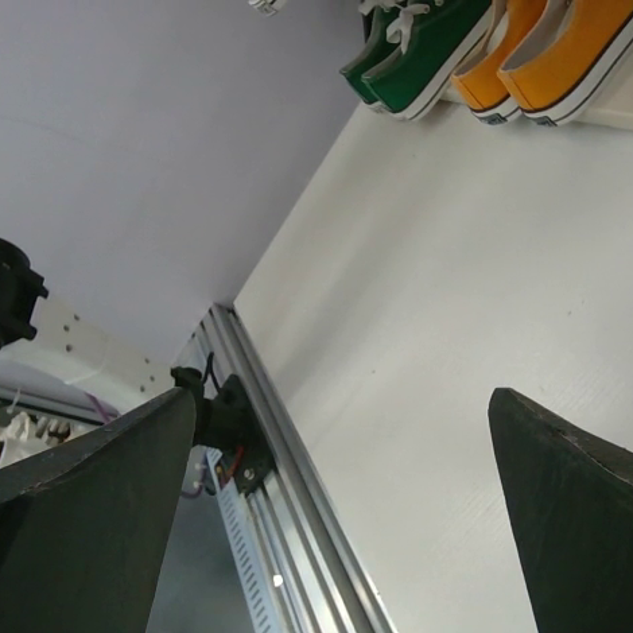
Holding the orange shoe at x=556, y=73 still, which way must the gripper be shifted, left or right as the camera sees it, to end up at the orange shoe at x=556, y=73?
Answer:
Right
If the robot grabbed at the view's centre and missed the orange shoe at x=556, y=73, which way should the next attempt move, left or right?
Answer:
Right
